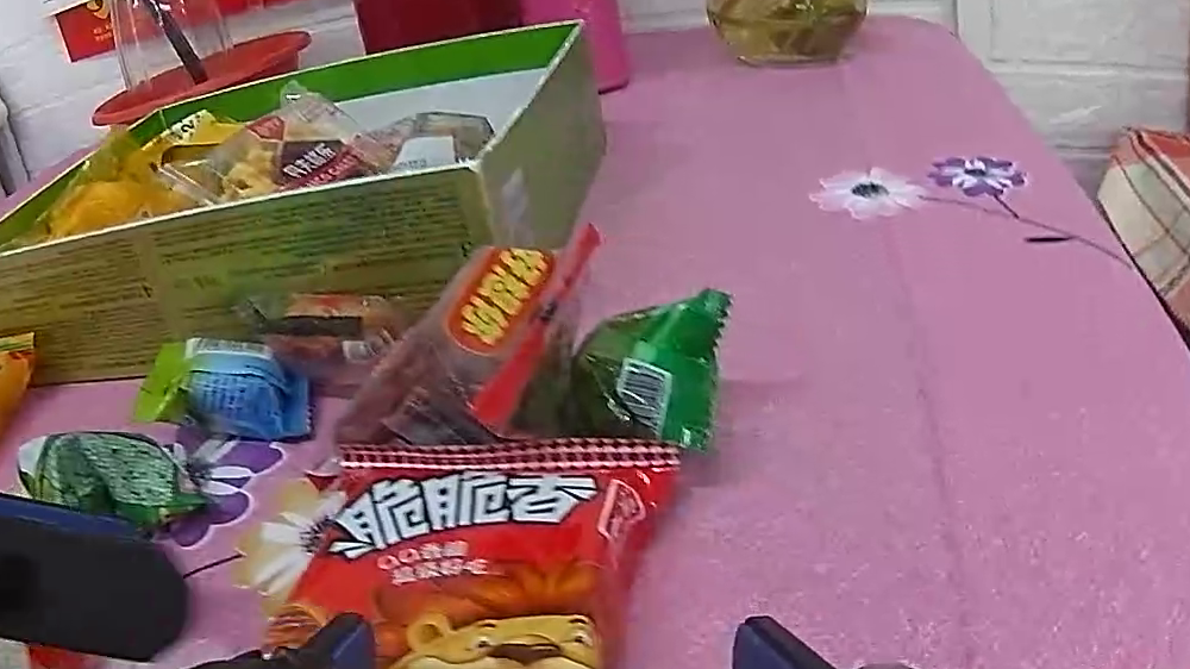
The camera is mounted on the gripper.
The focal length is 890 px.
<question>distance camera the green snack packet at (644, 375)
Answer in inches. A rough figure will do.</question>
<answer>9 in</answer>
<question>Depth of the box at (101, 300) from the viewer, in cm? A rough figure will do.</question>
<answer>32 cm</answer>
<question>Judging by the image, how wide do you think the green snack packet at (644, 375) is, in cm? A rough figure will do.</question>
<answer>4 cm</answer>
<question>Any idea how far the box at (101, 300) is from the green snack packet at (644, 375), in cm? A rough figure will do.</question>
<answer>23 cm</answer>
